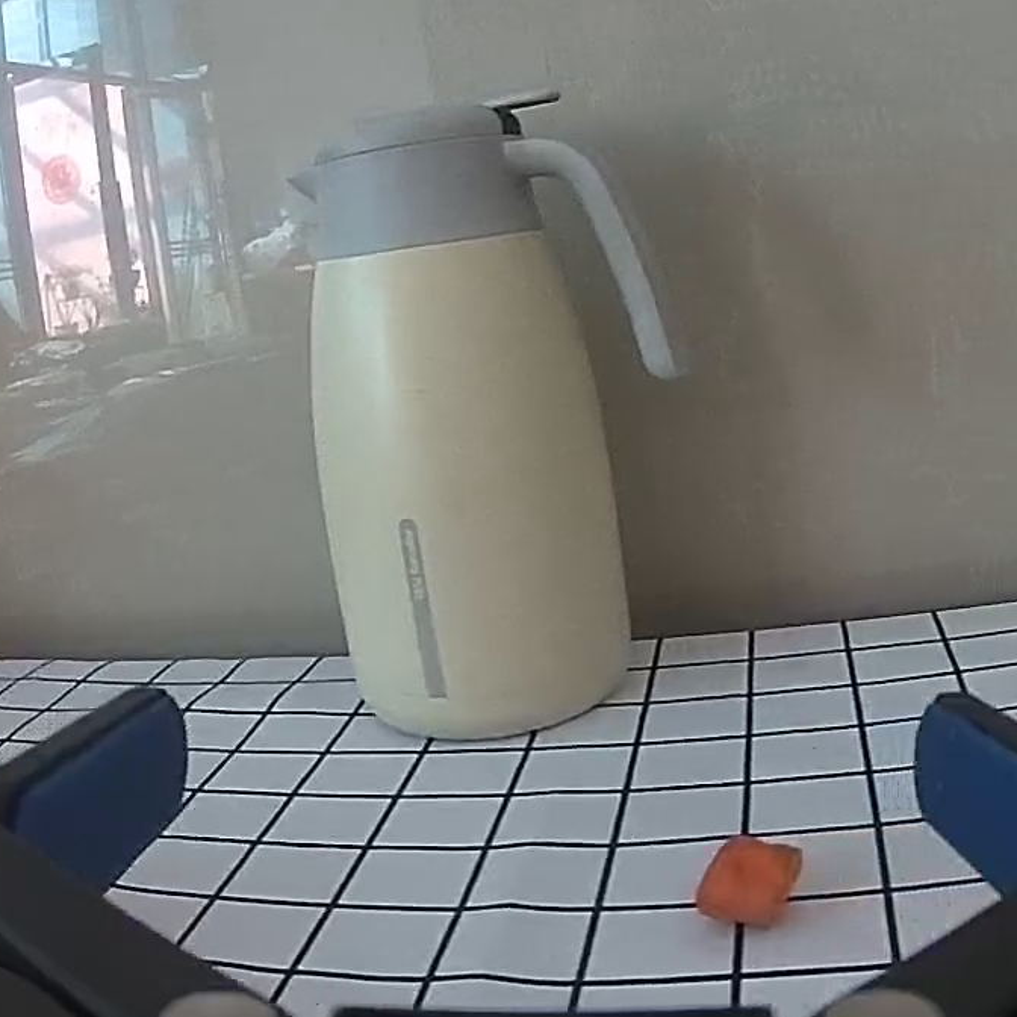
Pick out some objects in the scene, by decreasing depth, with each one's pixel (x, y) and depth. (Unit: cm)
- cream thermos jug: [463, 465]; 46.2 cm
- small orange object: [751, 880]; 31.5 cm

